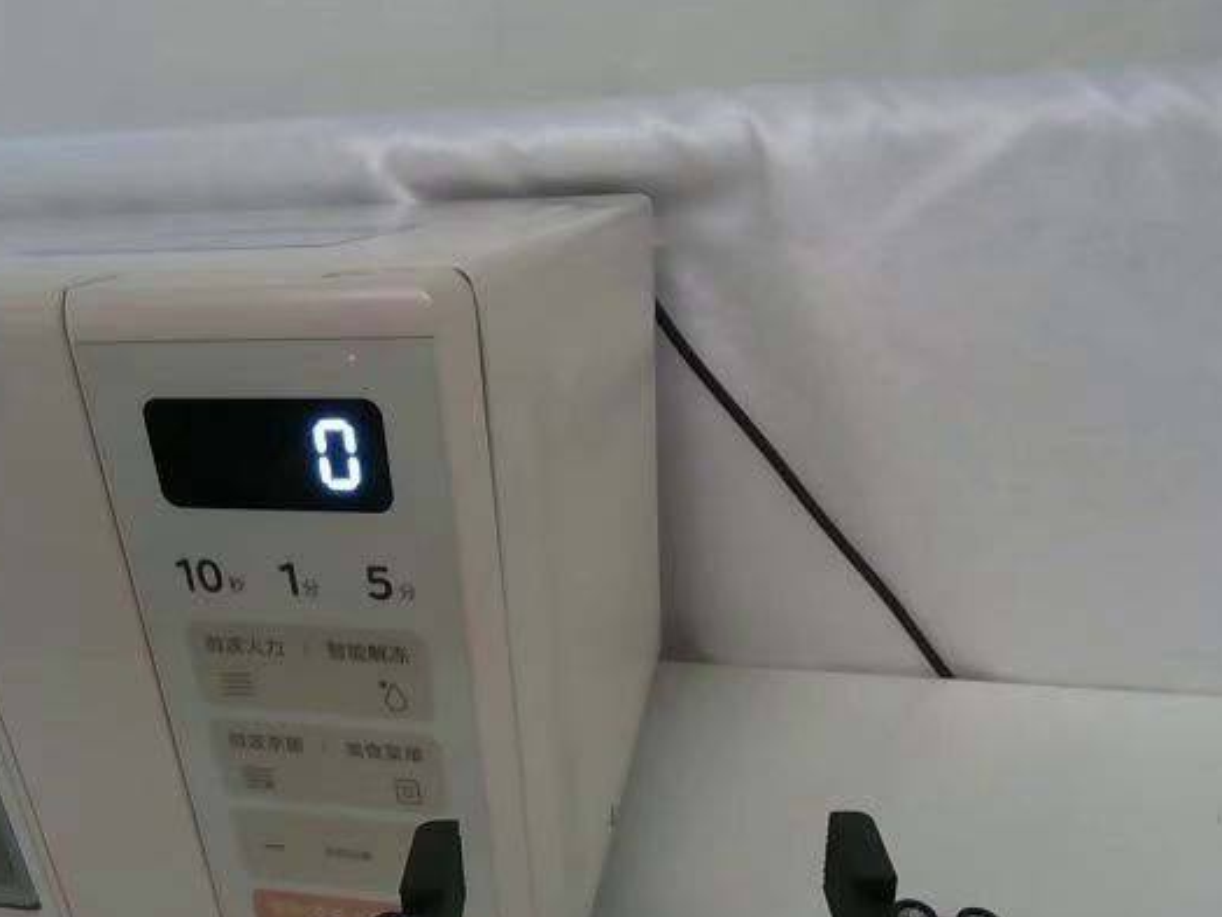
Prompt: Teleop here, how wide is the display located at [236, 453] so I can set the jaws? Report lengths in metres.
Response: 0.023 m

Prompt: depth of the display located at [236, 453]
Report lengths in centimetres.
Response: 18.6 cm

